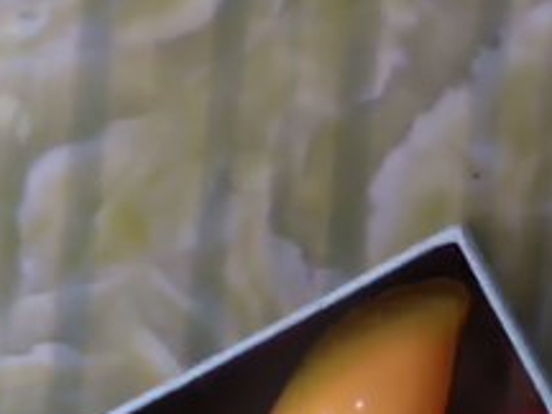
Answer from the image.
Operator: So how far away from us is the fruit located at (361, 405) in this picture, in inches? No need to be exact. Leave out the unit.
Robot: 12
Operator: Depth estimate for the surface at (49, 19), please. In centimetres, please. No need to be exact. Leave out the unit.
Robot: 36
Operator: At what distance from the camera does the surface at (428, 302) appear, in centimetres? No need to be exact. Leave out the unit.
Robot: 32
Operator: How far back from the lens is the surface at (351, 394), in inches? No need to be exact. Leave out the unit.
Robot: 12
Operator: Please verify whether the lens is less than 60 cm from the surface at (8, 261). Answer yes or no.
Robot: Yes.
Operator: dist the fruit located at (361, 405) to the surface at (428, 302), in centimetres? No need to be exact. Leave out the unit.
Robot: 3
